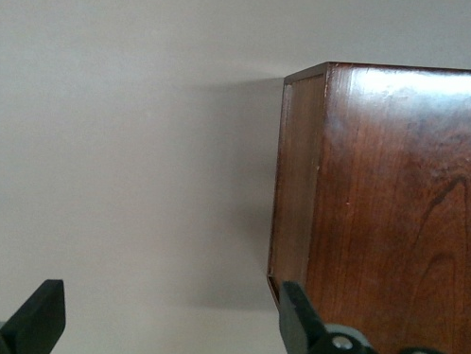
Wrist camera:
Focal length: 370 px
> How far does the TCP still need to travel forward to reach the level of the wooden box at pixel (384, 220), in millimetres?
238
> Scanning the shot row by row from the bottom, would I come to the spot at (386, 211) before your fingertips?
no
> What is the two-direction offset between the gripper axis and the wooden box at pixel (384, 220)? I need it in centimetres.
21.9 right / 2.3 down
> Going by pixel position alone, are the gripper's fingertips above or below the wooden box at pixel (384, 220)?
below
